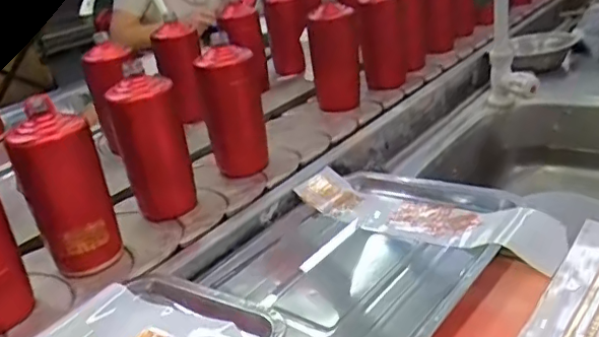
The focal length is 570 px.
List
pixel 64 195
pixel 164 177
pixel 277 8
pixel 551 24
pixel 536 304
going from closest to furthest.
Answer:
pixel 536 304
pixel 64 195
pixel 164 177
pixel 277 8
pixel 551 24

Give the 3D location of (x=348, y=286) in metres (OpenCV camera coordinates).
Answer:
(0.058, 0.139, 0.672)

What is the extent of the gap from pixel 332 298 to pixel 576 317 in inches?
11.00

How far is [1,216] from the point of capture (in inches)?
21.73

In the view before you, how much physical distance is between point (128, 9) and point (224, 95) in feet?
3.54

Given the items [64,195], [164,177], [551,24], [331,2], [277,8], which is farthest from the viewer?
[551,24]

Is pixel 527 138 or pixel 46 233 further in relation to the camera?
pixel 527 138

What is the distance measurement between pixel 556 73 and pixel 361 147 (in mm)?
542

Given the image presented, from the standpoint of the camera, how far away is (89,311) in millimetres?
515

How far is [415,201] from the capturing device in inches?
27.20

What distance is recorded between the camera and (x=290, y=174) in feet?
2.46

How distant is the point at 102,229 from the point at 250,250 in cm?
16.4

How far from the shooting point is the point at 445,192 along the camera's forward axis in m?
0.67

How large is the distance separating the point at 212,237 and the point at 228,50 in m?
0.26

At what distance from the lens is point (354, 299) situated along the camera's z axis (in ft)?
2.19

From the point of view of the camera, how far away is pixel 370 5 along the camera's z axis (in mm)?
991

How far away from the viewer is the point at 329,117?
954 millimetres

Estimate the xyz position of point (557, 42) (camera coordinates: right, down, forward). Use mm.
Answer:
(499, -244, 1102)

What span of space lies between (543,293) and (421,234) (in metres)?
0.14

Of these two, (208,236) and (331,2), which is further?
(331,2)

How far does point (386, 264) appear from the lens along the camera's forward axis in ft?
2.10

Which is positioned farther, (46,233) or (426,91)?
(426,91)

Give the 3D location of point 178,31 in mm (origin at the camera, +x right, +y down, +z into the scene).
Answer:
(-207, -234, 977)
